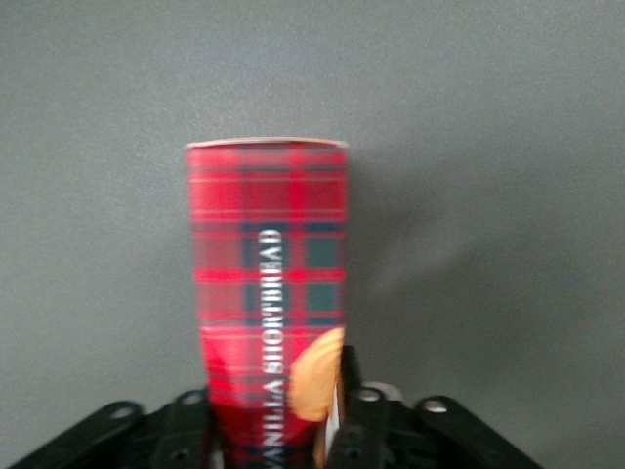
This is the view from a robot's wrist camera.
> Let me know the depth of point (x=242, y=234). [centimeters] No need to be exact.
The camera is 10cm from point (x=242, y=234).
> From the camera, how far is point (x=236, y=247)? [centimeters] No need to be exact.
10cm from the camera.
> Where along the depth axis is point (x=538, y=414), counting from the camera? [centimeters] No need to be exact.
That's 21cm.
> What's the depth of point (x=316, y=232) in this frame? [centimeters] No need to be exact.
That's 10cm.
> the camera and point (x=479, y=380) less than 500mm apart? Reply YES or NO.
YES.
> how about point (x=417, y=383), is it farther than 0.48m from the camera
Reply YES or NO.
NO.
